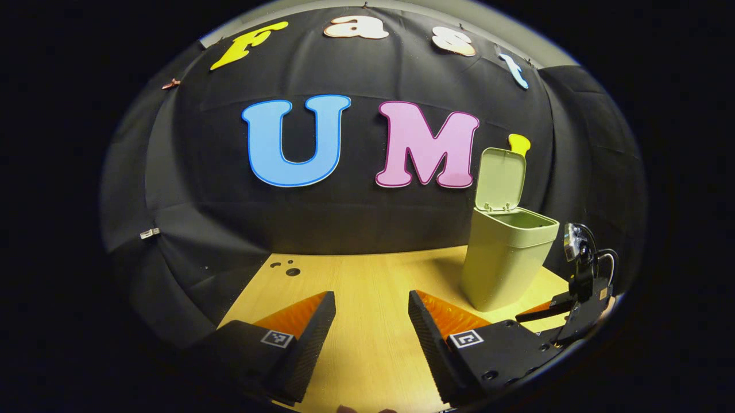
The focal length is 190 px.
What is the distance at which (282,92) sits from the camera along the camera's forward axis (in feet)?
1.21

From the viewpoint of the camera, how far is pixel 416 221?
2.043 ft

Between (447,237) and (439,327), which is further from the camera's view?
(447,237)

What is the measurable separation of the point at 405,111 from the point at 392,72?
155mm

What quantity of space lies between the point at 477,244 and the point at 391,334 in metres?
0.32

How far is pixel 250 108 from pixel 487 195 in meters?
0.74

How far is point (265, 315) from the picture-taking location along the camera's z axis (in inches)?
13.24

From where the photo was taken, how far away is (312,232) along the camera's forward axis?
0.59 metres

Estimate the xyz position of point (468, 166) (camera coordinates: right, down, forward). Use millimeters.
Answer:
(338, -168, 541)

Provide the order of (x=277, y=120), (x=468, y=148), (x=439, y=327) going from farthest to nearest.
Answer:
(x=468, y=148) > (x=277, y=120) > (x=439, y=327)

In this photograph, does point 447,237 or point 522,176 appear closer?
point 522,176

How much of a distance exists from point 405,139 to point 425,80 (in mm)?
246

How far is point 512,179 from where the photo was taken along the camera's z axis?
427mm

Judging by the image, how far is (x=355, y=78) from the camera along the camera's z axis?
0.39m

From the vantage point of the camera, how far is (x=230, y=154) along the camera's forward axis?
41.4 centimetres

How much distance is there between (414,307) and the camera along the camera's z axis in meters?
0.12

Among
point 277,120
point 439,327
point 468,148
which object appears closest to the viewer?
point 439,327

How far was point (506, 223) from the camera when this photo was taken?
0.44 meters

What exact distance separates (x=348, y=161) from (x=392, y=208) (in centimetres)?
22.0

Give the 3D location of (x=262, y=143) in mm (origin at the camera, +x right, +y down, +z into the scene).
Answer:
(-299, -215, 422)

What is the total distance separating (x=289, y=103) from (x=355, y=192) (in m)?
0.36

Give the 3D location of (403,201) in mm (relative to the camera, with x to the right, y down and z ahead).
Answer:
(110, -32, 580)

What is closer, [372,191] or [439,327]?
[439,327]
